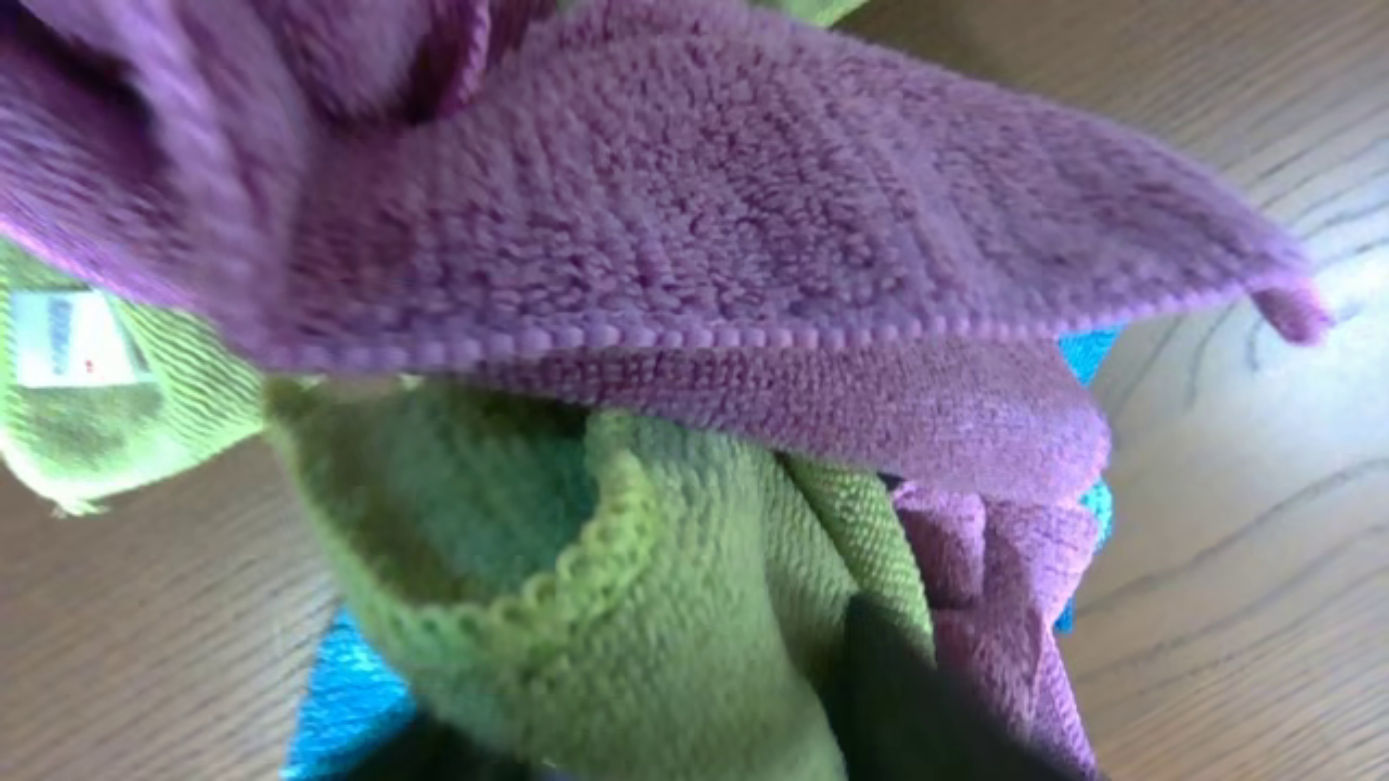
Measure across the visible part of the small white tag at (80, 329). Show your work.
Actual span ≈ 2.1 cm
Endpoints: (79, 291), (82, 386)
Span in pixels = √((82 - 79)² + (386 - 291)²) = 95 px
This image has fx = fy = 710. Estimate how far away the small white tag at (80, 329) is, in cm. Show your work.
Distance = focal length × actual span / span in pixels = 710 × 2.1 / 95 = 15.7 cm
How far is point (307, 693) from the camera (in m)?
0.17
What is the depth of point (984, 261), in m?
0.08
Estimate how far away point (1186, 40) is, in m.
0.19
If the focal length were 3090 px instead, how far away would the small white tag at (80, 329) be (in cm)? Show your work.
Distance = focal length × actual span / span in pixels = 3090 × 2.1 / 95 = 68.3 cm
